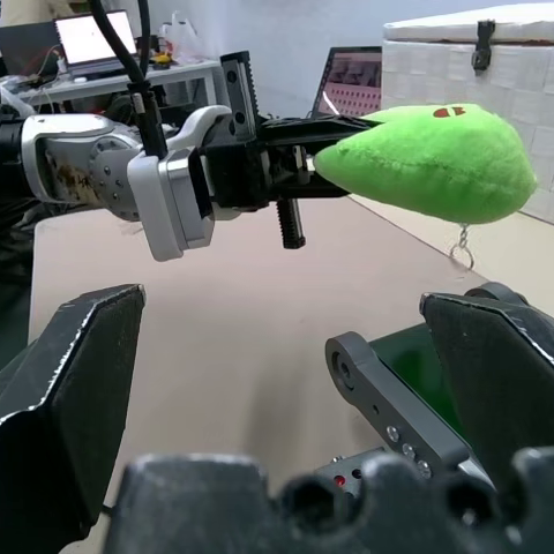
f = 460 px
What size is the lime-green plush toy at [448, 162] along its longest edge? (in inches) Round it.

3 in

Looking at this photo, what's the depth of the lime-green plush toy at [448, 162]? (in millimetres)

166 mm

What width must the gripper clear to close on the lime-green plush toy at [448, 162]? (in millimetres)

40 mm

